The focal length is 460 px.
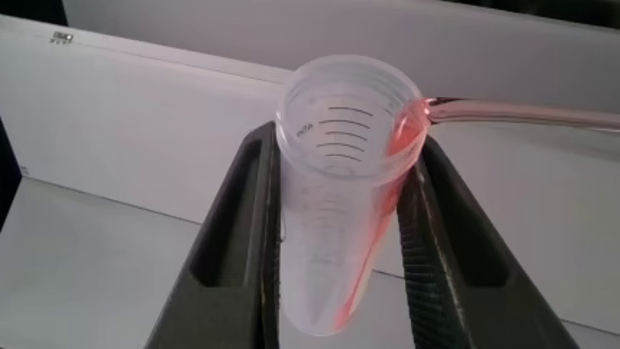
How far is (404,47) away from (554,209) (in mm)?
433

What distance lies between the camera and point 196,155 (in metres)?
0.96

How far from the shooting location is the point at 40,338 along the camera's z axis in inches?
41.41

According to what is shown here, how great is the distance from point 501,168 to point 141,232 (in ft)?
2.62

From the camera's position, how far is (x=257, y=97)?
0.84m

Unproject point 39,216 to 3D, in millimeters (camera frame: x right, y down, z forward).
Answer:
(-674, 105, 1123)

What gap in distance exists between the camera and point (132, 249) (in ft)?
3.56

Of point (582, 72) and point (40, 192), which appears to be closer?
point (582, 72)

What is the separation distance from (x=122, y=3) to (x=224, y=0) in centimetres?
26.3

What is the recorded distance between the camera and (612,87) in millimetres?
940

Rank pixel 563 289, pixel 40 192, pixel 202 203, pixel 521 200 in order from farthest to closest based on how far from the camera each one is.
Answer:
pixel 40 192, pixel 202 203, pixel 563 289, pixel 521 200

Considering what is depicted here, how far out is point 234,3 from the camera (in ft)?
3.32

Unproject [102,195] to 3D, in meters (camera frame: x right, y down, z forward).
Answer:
(-0.508, 0.051, 1.112)

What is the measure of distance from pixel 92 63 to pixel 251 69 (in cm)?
32.1

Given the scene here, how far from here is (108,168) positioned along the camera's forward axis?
1.05 metres

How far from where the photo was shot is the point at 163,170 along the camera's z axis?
1.01 meters

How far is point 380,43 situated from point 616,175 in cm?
50.1

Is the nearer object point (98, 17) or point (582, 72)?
point (582, 72)

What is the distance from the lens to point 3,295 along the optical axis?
3.559 ft

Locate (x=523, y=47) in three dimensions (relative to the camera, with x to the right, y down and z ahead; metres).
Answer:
(0.428, -0.256, 0.938)

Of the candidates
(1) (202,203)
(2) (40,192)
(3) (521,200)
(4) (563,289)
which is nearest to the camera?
(3) (521,200)

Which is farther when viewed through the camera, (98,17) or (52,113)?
(98,17)

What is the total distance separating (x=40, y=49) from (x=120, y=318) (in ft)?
2.00
